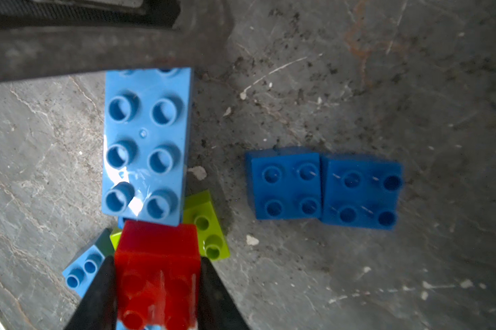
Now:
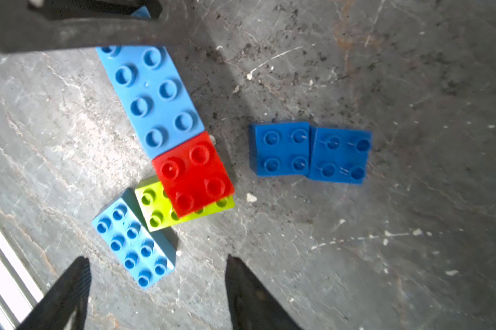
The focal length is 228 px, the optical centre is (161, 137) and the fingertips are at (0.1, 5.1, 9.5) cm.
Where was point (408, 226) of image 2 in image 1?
[453, 276]
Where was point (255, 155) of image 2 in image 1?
[253, 193]
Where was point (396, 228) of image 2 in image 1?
[438, 278]
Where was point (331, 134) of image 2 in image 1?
[349, 168]
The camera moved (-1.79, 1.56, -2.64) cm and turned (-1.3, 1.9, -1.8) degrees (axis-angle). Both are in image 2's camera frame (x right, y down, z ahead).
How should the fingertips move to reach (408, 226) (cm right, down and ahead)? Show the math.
In image 1: (453, 276)
Lens distortion: small
With the camera's turn undone = (453, 276) rotated by (1.3, -1.9, 1.8) degrees = (426, 272)
Disparity in y = 272 - 226 = 46 px
Pixels from centre = 272 - 137 = 135 px
Depth = (focal length · move down - pixels from centre · move ahead) / disparity = (228 · 1.56 - 135 · (-2.64)) / 46 = (355.68 - (-356.4)) / 46 = 712.08 / 46 = 15.5 cm
Right of the camera ≈ 16.9 cm
Down from the camera ≈ 5.6 cm
From the fingertips = (right, down, depth) - fingertips = (16.9, 5.6, 15.5) - (0.1, 5.1, 9.5) = (16.8, 0.5, 6.0) cm
Between the fingers? no
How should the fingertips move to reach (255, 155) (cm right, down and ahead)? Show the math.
In image 1: (253, 193)
Lens distortion: small
With the camera's turn undone = (253, 193) rotated by (1.3, -1.9, 1.8) degrees = (242, 190)
Disparity in y = 190 - 155 = 35 px
Pixels from centre = 190 - 137 = 53 px
Depth = (focal length · move down - pixels from centre · move ahead) / disparity = (228 · 1.56 - 53 · (-2.64)) / 35 = (355.68 - (-139.92)) / 35 = 495.6 / 35 = 14.2 cm
Right of the camera = (x - centre x) · depth / focal length = (255 - 161) · 14.2 / 228 = 5.9 cm
Down from the camera = (y - centre y) · depth / focal length = (155 - 137) · 14.2 / 228 = 1.1 cm
From the fingertips = (right, down, depth) - fingertips = (5.9, 1.1, 14.2) - (0.1, 5.1, 9.5) = (5.8, -4.0, 4.7) cm
Between the fingers? no
